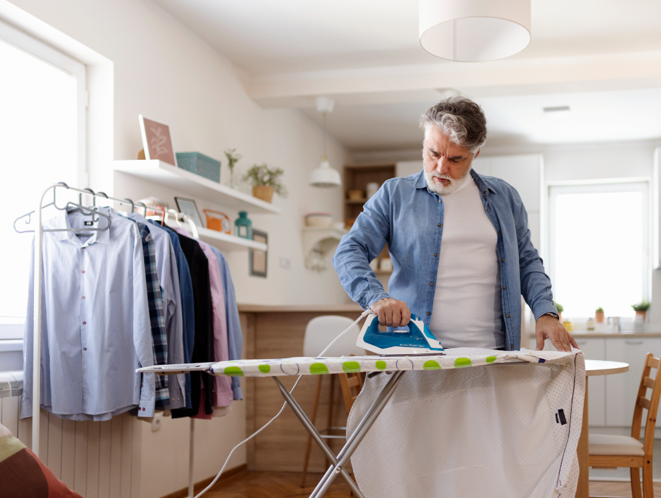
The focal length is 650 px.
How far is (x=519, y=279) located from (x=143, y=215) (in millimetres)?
1681

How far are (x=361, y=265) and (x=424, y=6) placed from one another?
119cm

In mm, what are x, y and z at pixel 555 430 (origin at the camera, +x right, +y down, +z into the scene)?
(482, 389, 1400)

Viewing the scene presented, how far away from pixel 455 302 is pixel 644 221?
4801 mm

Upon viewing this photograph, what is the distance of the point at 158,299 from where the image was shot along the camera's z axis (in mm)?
2271

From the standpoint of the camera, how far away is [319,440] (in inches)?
48.4

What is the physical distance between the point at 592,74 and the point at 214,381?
9.12ft

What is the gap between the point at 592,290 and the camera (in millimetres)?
5772

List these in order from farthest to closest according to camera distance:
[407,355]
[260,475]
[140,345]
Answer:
1. [260,475]
2. [140,345]
3. [407,355]

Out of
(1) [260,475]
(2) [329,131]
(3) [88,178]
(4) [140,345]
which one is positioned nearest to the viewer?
(4) [140,345]

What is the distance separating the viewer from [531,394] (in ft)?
4.71

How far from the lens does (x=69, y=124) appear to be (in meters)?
2.71

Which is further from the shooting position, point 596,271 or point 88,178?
point 596,271

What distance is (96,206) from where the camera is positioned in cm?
240

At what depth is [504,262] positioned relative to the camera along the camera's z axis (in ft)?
5.30

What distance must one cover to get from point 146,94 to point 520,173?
140 inches

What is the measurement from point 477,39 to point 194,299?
4.78ft

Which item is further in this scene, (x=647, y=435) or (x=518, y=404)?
(x=647, y=435)

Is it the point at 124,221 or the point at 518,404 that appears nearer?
the point at 518,404

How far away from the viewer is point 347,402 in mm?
2386

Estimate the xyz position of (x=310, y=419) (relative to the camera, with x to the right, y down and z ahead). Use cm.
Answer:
(-11, 96, 367)

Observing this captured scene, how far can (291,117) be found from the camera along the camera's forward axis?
482 cm

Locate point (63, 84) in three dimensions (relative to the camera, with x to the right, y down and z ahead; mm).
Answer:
(-1102, -681, 2704)
